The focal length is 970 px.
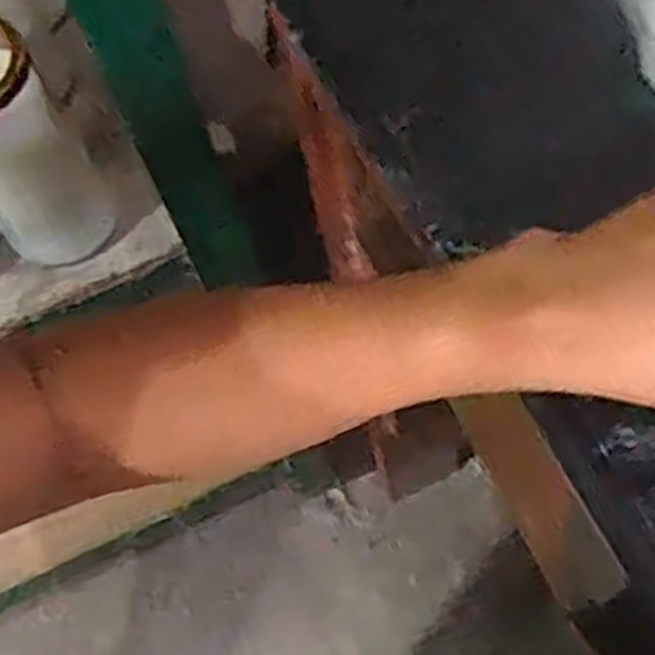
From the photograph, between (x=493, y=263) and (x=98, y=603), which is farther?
(x=98, y=603)

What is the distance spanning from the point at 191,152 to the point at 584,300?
1.051 metres

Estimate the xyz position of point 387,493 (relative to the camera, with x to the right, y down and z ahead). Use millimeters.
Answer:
(72, 195, 1160)

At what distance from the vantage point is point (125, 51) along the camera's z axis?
1.128 metres

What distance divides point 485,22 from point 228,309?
0.231 meters

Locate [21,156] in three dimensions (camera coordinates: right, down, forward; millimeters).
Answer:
(-164, -93, 536)

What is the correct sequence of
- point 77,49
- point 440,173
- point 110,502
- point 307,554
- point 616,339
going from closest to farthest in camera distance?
point 616,339 → point 440,173 → point 77,49 → point 110,502 → point 307,554

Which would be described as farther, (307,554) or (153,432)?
(307,554)

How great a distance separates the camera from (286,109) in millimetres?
1245

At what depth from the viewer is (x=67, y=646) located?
113.8 centimetres

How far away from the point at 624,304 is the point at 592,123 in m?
0.311

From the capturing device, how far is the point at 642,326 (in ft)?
0.905

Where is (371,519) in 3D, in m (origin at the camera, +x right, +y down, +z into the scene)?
(0.053, 0.222, 1.142)

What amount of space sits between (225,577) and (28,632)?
0.747ft

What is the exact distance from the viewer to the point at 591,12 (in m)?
0.501

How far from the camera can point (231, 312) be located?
0.361 meters

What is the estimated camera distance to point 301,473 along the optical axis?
1172mm

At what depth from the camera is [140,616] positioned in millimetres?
1146

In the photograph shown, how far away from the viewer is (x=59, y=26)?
0.683 metres

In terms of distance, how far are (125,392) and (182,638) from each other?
85.1 centimetres

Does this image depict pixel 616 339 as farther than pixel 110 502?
No

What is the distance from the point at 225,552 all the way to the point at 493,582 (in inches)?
12.43

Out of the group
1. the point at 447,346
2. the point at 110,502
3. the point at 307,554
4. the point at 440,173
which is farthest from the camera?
the point at 307,554
